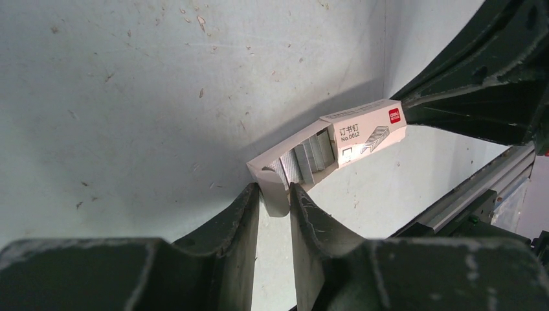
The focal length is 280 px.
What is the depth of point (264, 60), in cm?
13.8
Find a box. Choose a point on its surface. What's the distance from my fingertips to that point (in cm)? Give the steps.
Where the fingertips would meet: at (273, 189), depth ≈ 14.9 cm
Box: at (351, 133), depth ≈ 15.9 cm
Forward = object depth - fingertip depth = 15.9 - 14.9 = 1.0 cm
Right of the fingertips ≈ 4.5 cm
Down from the fingertips ≈ -3.1 cm
Total distance = √(forward² + right² + down²) = √(1.0² + 4.5² + (-3.1)²) = 5.6 cm
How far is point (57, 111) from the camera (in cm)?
9.5
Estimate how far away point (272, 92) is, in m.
0.146
